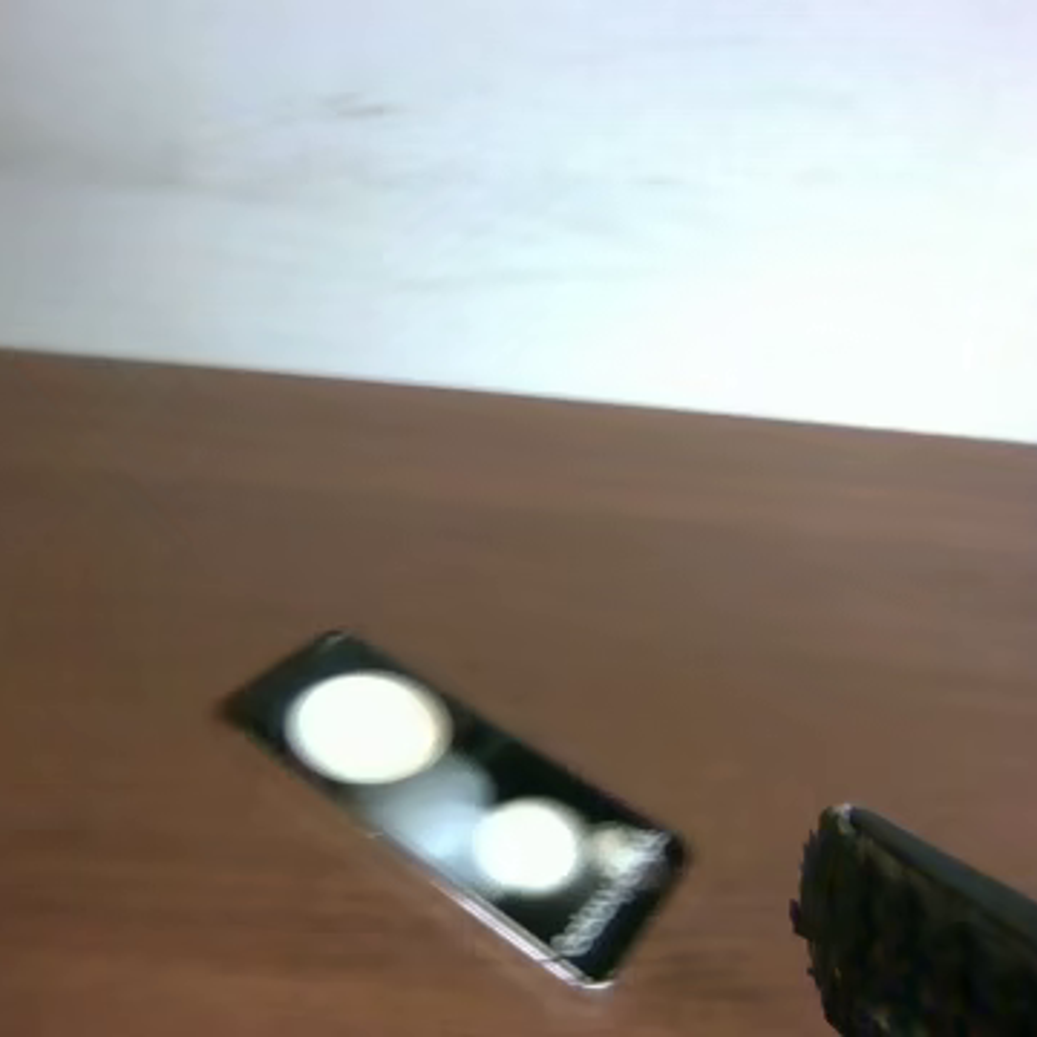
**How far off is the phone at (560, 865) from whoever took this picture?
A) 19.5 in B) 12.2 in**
B)

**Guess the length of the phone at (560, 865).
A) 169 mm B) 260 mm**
A)

